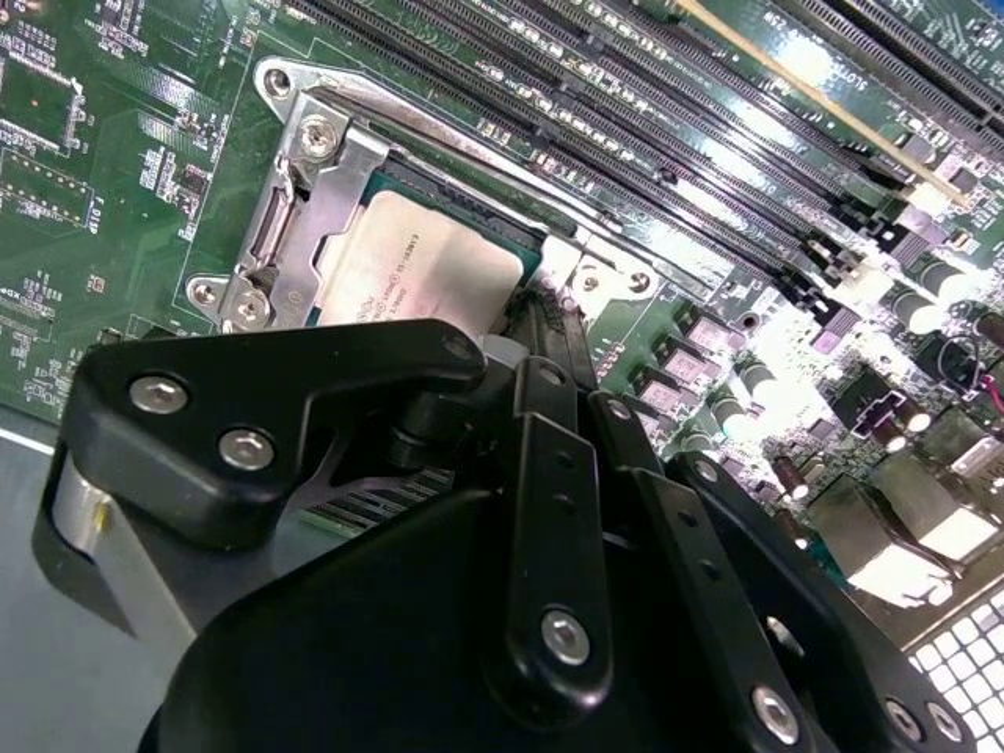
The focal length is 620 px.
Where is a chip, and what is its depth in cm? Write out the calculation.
Pixel: (425, 267)
Edge pixels: (343, 250), (493, 322)
Span in pixels = √((493 − 343)² + (322 − 250)²) = 166 px
Real span ≈ 3.9 cm
Depth = focal length × real span / span in pixels = 620 × 3.9 / 166 = 14.6 cm
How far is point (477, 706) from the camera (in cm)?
6.2
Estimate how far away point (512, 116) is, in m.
0.14
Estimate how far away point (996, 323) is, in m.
0.16
